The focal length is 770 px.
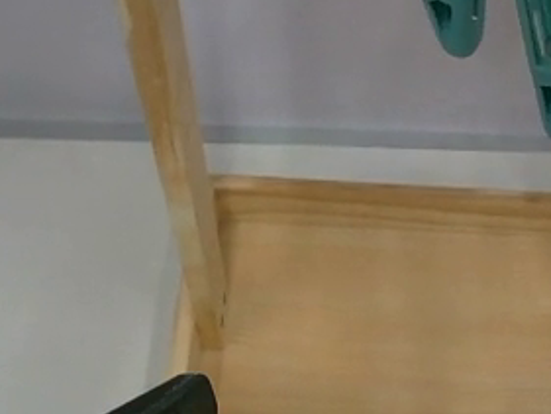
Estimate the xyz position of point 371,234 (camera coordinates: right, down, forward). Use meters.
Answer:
(0.087, 0.025, 0.692)

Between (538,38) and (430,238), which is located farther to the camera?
(430,238)

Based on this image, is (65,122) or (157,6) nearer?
(157,6)

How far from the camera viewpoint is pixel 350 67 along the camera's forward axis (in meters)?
0.725

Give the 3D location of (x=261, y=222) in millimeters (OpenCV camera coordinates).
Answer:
(-10, 15, 700)

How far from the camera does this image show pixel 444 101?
0.751 metres

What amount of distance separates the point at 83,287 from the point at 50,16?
227 mm

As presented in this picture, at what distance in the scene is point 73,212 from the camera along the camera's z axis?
72.2cm

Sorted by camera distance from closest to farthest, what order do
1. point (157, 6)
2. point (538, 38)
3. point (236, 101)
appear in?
point (538, 38) < point (157, 6) < point (236, 101)

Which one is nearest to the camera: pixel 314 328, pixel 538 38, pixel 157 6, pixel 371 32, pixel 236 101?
pixel 538 38

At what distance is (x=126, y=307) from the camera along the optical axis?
2.177 feet

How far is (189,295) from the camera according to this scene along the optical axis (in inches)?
22.19

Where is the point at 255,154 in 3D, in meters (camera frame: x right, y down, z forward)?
(-0.016, -0.050, 0.763)

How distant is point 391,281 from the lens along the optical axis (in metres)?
0.663

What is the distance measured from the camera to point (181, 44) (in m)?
0.415

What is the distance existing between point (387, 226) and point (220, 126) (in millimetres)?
207

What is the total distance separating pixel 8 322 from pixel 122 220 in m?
0.127

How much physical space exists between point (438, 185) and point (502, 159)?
0.122 metres

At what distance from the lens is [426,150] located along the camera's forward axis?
76.5 centimetres

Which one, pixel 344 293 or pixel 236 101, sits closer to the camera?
pixel 344 293

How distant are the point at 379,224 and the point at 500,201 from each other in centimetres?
11.1

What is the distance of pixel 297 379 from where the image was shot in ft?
2.009

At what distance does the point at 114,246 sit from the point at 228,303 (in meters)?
0.116
